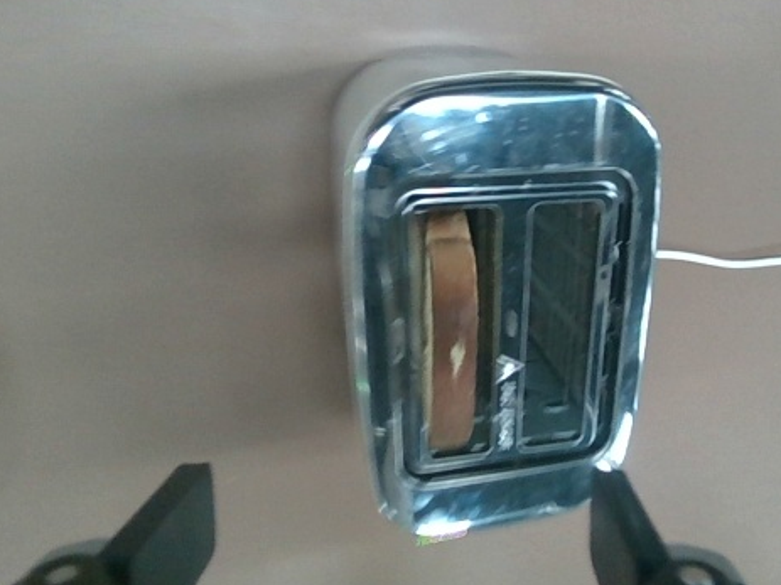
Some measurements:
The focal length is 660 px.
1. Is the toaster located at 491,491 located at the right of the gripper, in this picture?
yes
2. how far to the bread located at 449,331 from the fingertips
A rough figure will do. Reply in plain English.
Distance from the fingertips to the bread located at 449,331: 15 centimetres.
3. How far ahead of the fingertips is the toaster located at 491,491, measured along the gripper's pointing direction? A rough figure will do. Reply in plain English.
The gripper's remaining advance to be level with the toaster located at 491,491 is 19 centimetres.
